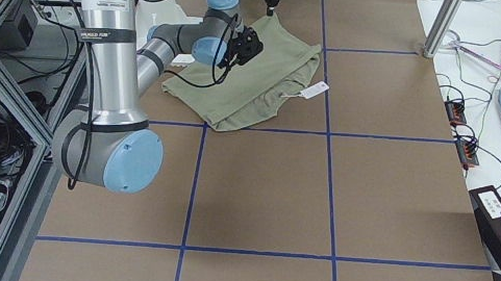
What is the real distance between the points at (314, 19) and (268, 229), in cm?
92.3
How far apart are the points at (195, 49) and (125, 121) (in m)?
0.320
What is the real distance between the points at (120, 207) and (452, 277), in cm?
90.4
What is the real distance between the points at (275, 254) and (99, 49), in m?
0.663
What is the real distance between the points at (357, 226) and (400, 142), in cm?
33.6
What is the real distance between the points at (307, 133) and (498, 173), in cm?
64.8
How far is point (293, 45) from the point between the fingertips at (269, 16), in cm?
16.1
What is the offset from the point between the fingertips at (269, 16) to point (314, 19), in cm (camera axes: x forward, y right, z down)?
5.2, 18.5, -0.4
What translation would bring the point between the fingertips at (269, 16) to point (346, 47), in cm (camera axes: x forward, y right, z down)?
-4.3, 29.4, 13.4
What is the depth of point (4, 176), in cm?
193.8
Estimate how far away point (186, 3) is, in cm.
163.1
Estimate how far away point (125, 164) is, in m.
0.645
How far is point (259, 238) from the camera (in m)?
1.035
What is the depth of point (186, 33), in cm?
93.6
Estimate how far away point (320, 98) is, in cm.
132.0
